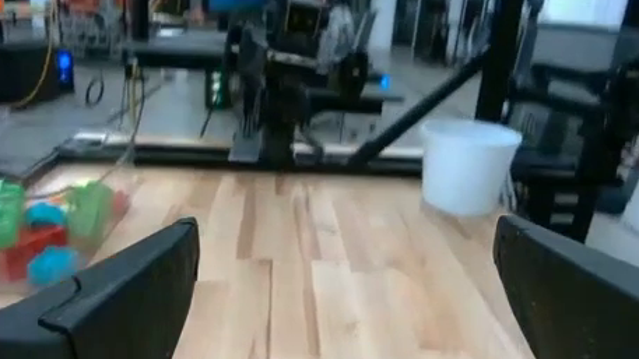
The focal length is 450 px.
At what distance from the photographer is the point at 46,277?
434 millimetres

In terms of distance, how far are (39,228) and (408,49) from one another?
4.476 meters

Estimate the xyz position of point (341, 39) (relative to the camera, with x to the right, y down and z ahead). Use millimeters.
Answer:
(29, -184, 589)

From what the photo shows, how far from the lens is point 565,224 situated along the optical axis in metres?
0.858

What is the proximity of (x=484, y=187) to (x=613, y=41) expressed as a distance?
5.752 feet

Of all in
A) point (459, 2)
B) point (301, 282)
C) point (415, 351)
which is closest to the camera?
point (415, 351)

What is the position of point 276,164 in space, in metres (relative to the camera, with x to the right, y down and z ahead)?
(-0.075, -0.027, 0.781)

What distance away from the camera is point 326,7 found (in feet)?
1.935

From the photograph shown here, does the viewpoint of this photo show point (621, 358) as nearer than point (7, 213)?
Yes

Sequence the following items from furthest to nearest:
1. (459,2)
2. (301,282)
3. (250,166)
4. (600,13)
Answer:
1. (459,2)
2. (600,13)
3. (250,166)
4. (301,282)

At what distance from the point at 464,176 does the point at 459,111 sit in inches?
7.90

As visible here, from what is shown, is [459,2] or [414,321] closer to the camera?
[414,321]

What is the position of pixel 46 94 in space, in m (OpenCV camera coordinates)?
(-2.655, -0.829, 4.291)

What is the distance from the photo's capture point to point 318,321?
1.399 feet

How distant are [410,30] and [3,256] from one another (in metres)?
4.497

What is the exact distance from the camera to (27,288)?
1.418 ft

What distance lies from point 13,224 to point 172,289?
1.347ft

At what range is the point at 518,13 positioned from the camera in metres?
0.705

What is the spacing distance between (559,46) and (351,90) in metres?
1.802

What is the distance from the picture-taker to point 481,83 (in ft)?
2.500

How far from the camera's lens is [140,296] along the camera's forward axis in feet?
0.254

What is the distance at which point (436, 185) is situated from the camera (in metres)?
0.681

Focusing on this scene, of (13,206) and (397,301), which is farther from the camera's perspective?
(397,301)
